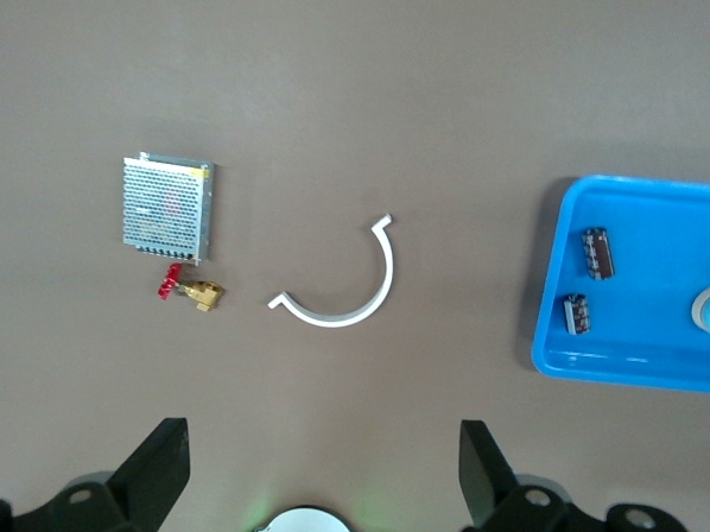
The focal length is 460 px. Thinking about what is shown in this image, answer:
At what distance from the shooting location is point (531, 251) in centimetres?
59.8

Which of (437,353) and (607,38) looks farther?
(437,353)

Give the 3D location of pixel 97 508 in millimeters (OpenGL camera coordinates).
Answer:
(-56, -53, -99)

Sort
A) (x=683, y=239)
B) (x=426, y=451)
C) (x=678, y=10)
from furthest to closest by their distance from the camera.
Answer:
1. (x=426, y=451)
2. (x=683, y=239)
3. (x=678, y=10)

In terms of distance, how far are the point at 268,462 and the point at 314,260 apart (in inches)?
13.02

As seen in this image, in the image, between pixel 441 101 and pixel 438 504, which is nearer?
pixel 441 101

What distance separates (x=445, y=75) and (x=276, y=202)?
261mm

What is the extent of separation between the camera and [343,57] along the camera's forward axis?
0.552 m

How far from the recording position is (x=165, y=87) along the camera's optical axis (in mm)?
572

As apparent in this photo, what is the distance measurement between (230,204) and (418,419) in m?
0.403

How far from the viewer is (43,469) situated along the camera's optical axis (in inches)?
28.79

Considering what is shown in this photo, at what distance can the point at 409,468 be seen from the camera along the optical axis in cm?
69.0

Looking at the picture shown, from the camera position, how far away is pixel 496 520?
0.313ft

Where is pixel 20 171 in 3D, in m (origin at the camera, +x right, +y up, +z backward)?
(-0.448, 0.127, -0.611)

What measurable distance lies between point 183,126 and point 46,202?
0.732ft

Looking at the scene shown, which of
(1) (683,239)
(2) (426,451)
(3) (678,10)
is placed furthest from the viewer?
(2) (426,451)

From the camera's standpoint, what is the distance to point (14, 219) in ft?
2.059

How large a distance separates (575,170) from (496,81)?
0.481ft

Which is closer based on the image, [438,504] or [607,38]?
[607,38]

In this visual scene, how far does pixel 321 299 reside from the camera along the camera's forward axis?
63.0cm

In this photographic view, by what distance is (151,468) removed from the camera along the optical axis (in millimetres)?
122

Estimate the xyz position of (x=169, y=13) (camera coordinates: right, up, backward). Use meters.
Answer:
(-0.223, 0.303, -0.551)

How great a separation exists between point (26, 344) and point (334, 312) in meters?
0.466
